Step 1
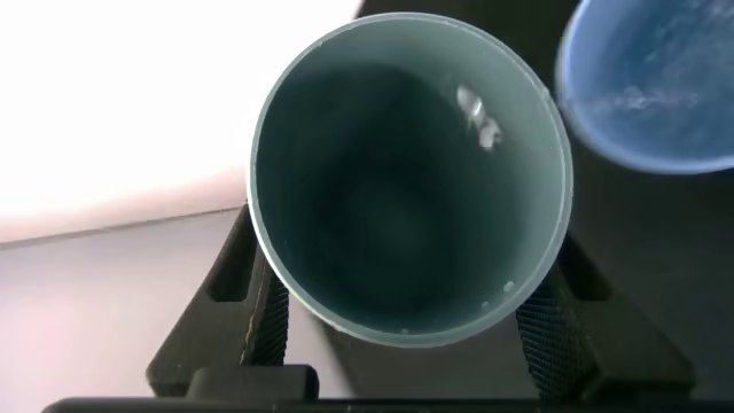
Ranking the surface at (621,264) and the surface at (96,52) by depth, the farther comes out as the surface at (96,52).
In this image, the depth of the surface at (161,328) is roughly 484 millimeters.
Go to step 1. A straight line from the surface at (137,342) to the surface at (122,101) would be 301 millimeters long.
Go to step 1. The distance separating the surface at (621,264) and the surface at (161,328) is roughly 511 millimeters.
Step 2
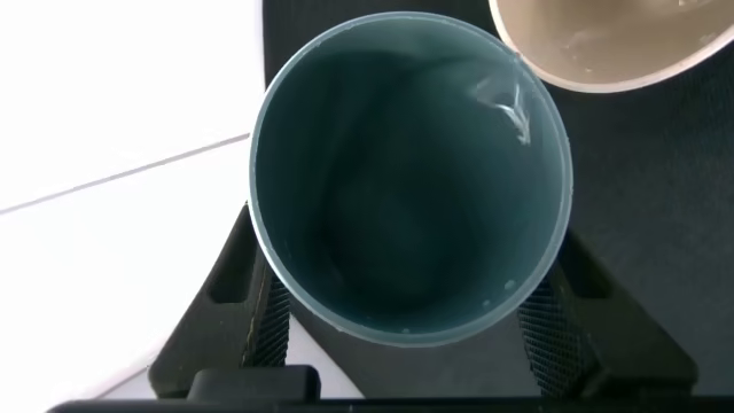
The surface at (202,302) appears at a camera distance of 81 millimeters.
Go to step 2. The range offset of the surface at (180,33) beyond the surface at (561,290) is 290 millimeters.
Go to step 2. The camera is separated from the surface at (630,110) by 192 millimeters.
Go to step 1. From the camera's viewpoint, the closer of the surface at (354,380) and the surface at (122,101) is the surface at (122,101).
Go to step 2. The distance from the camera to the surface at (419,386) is 463 millimeters.
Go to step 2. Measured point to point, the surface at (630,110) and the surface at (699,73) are 30 millimeters apart.
